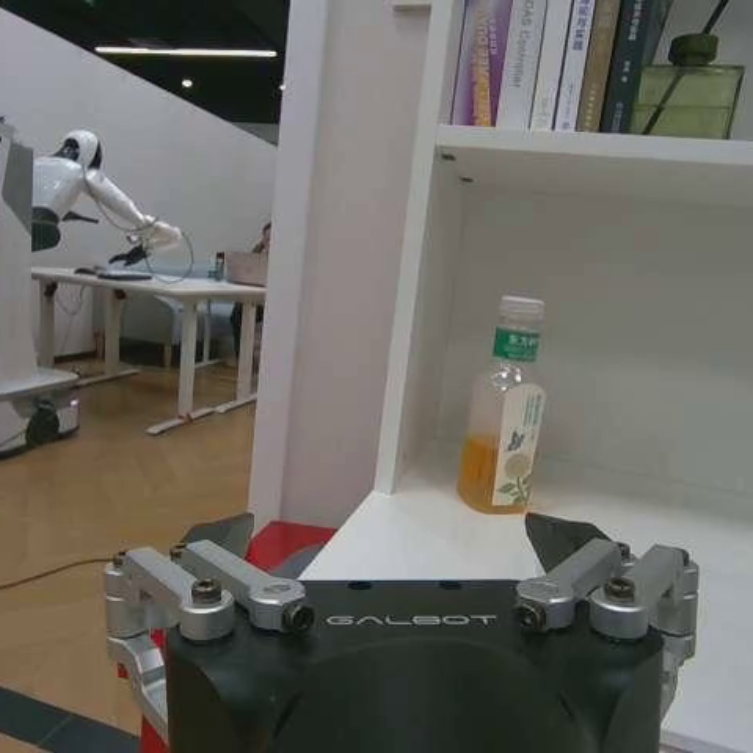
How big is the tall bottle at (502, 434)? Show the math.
Real size: about 20.0 cm
Edges: (490, 511), (524, 299)
Size in the image = sqrt((524 - 490)^2 + (511 - 299)^2) = 215 px
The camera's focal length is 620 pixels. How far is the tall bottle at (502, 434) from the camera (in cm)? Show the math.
Distance = focal length * real size / size in the image = 620 * 20.0 / 215 = 57.7 cm
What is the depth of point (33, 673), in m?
1.367
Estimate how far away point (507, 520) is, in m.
0.574
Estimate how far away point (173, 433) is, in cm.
314.7
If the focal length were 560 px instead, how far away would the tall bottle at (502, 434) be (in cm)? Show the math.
Distance = focal length * real size / size in the image = 560 * 20.0 / 215 = 52.1 cm
